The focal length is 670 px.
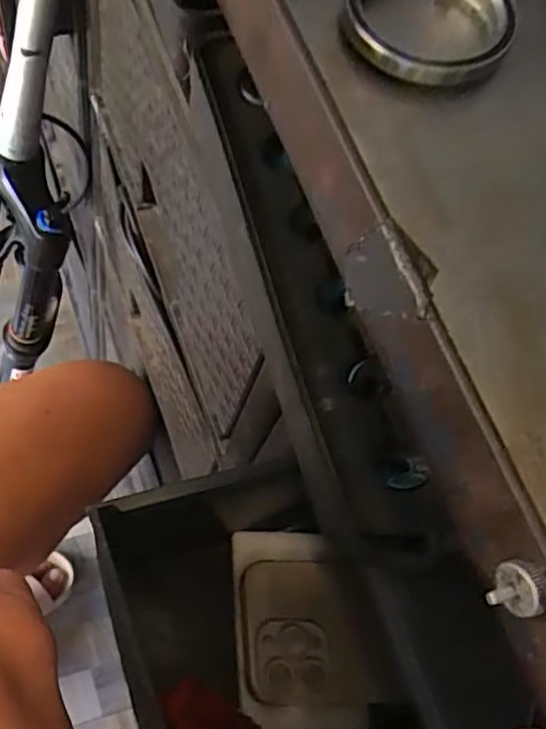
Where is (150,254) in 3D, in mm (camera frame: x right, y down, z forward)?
(-99, -78, 526)

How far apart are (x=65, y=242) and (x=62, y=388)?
13.6 centimetres

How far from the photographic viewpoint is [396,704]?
368mm

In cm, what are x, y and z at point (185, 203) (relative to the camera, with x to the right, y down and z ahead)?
(-5.5, -8.8, 40.9)

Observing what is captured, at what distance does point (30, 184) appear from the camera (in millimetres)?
630

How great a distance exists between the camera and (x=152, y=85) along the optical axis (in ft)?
1.390

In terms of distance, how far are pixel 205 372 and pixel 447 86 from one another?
0.256m

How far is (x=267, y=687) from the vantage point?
346 mm

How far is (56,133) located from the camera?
36.54 inches

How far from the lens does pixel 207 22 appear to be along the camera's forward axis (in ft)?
1.093

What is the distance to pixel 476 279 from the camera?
0.196 metres

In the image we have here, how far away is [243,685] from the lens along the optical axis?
34.6 centimetres

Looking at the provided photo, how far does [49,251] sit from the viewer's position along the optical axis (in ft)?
2.022

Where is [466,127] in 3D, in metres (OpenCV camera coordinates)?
(0.052, -0.065, 0.224)
